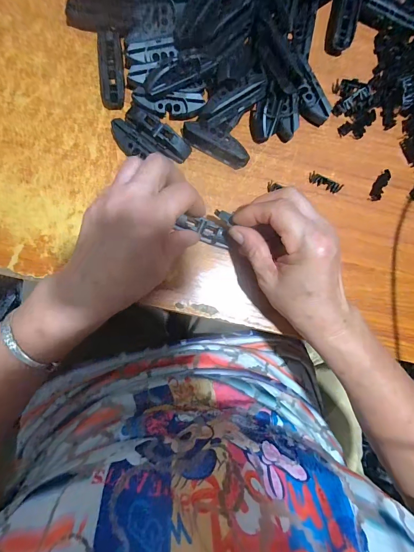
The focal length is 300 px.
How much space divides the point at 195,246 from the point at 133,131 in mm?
124

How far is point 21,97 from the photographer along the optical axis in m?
0.296

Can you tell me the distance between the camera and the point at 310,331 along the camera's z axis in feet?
0.804

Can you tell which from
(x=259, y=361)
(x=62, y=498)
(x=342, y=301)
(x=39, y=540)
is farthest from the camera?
(x=259, y=361)

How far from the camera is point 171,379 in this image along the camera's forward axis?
1.058 ft

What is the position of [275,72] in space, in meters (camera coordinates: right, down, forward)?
(0.068, -0.203, 0.296)

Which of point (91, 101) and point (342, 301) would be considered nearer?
point (342, 301)

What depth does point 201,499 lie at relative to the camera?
7.33 inches

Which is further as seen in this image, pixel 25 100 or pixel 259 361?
pixel 259 361

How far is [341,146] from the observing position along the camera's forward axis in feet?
1.077

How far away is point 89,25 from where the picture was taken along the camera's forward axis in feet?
0.988

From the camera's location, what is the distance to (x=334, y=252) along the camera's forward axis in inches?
8.92

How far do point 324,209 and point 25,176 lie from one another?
0.309 meters

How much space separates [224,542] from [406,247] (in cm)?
32.2

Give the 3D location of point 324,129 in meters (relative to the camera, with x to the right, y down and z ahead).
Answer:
(0.129, -0.161, 0.328)

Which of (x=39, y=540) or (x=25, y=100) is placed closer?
(x=39, y=540)

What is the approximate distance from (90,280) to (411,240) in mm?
336

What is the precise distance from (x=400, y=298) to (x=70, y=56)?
1.410ft

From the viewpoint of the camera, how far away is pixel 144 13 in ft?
0.979

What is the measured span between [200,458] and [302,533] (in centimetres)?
7.3

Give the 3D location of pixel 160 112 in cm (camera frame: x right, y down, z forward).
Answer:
(-4.6, -16.3, 29.6)

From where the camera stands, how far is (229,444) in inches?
8.42

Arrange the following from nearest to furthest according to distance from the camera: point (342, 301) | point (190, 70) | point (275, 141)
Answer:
point (342, 301)
point (190, 70)
point (275, 141)
